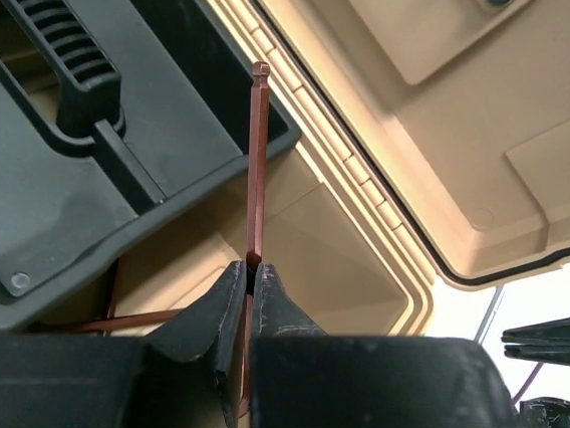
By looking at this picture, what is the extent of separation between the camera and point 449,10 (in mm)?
222

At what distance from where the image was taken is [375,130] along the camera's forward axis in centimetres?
28.1

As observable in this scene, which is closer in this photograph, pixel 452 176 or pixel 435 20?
pixel 435 20

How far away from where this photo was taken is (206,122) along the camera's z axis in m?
0.28

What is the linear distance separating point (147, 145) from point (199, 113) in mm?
50

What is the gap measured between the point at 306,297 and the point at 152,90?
213 millimetres

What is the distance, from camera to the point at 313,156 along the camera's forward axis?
0.898 feet

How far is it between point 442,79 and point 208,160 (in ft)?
0.53

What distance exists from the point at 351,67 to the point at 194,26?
11.2cm

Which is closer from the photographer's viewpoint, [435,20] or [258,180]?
[258,180]

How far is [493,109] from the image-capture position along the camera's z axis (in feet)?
0.82

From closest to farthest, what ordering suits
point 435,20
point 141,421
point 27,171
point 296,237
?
point 141,421 → point 27,171 → point 435,20 → point 296,237

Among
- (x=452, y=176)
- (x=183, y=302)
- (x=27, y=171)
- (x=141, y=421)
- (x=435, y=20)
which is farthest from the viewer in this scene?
(x=183, y=302)

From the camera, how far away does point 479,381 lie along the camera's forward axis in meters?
0.03

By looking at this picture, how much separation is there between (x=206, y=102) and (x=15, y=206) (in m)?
0.14

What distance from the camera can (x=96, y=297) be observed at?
314 millimetres

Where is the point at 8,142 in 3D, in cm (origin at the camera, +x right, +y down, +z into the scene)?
(-15.1, -3.9, 20.8)

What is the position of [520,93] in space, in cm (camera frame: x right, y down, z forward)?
(13.8, -7.0, 23.9)

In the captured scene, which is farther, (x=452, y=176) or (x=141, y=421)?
(x=452, y=176)

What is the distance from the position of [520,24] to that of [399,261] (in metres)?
0.15

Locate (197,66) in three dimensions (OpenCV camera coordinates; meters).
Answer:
(-0.062, -0.104, 0.278)

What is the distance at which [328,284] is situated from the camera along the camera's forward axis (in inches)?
12.85

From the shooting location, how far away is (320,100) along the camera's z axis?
0.27 metres
